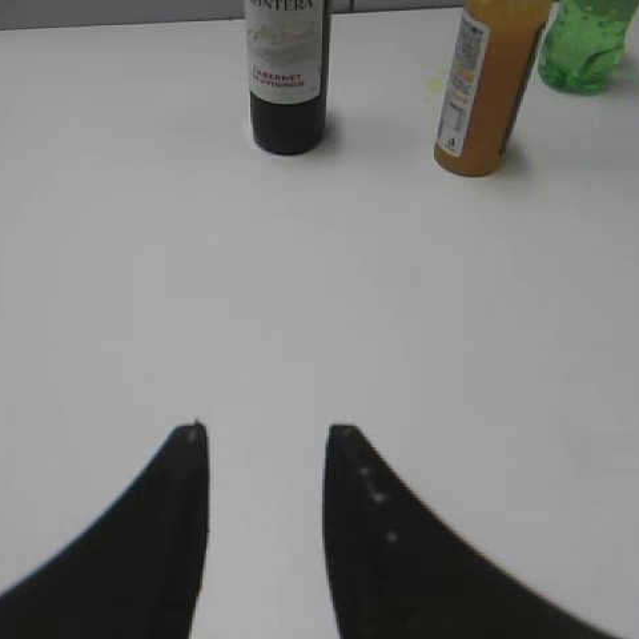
<question>Which direction word would mislead someone about where the dark wine bottle at [286, 29] is relative to the juice bottle at [499, 29], left or right?</question>
<answer>Right.</answer>
<question>If you packed items into a bag while scanning the picture left to right, would the dark wine bottle at [286, 29] go in after the juice bottle at [499, 29]?</question>
<answer>No.</answer>
